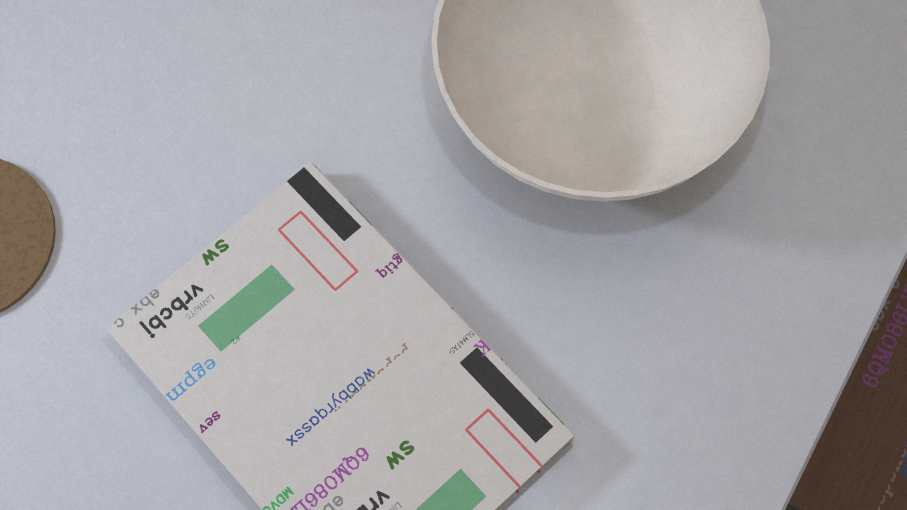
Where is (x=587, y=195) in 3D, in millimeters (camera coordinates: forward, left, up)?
(693, -70, 31)

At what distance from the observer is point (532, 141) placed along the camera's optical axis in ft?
2.521

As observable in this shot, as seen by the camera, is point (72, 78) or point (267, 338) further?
point (72, 78)

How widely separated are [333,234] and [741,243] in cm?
23.2

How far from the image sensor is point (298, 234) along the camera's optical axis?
2.414ft

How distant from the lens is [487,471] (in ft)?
2.264

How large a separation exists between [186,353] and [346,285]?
0.306 ft

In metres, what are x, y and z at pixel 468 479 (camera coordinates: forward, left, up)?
(0.689, -0.008, -0.117)

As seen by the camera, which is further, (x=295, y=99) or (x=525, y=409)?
(x=295, y=99)

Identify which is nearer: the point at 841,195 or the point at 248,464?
the point at 248,464

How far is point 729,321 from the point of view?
737 mm

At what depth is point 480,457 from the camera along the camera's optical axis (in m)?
0.693

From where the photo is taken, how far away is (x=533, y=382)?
72.6cm

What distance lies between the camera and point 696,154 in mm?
736

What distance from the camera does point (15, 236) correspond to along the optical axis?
753mm

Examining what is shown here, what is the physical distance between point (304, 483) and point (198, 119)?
23.2cm

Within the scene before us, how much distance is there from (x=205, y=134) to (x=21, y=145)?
0.353 feet
